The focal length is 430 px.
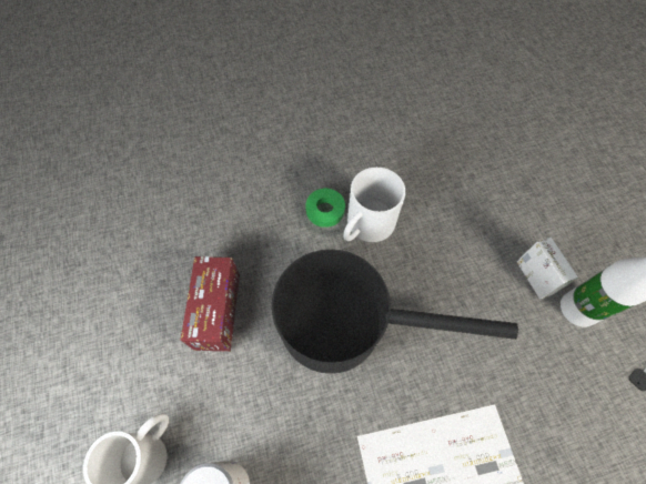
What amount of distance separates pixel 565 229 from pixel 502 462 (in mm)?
410

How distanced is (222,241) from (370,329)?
0.978 ft

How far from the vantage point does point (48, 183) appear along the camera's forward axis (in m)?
0.816

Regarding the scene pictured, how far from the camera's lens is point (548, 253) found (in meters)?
0.669

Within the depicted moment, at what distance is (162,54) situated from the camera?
96.3cm

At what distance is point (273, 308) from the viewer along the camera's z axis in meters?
0.615

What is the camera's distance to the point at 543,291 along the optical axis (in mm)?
704

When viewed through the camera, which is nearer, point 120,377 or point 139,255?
point 120,377

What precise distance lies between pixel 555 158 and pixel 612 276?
13.13 inches

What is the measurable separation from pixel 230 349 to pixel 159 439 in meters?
0.158

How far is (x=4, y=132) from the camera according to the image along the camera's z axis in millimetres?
869

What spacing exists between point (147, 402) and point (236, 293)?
0.685 feet

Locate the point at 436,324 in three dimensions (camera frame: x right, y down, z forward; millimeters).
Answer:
(155, 113, 596)

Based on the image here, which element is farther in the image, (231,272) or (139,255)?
(139,255)

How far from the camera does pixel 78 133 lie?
0.868 meters

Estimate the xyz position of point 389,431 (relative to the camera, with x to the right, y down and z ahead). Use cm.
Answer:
(9.6, 27.5, 63.4)

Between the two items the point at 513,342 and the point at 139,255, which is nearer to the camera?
the point at 513,342

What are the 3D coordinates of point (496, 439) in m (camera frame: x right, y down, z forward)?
(0.250, 0.283, 0.631)

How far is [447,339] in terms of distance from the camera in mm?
692

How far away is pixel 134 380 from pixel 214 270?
20.9 cm

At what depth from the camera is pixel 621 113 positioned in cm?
88.9
